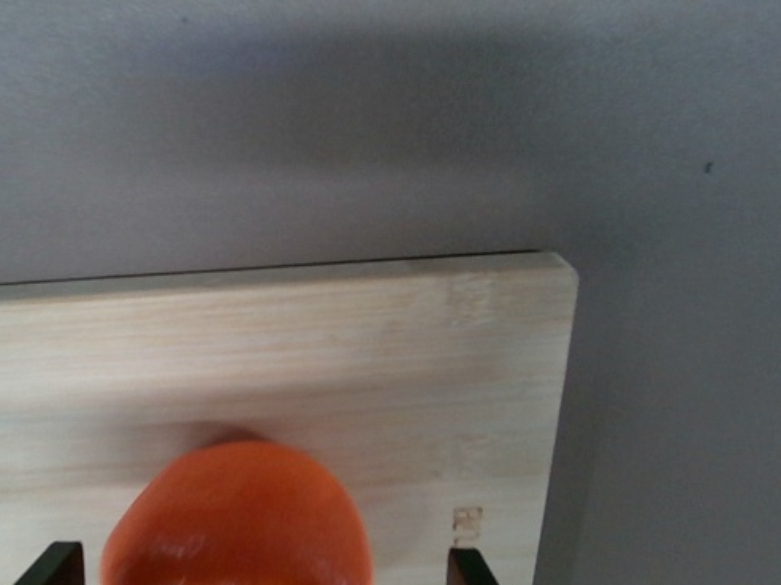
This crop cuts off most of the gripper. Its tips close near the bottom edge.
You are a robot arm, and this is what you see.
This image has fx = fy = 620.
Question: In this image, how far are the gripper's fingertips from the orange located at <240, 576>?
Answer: 1.9 cm in a straight line.

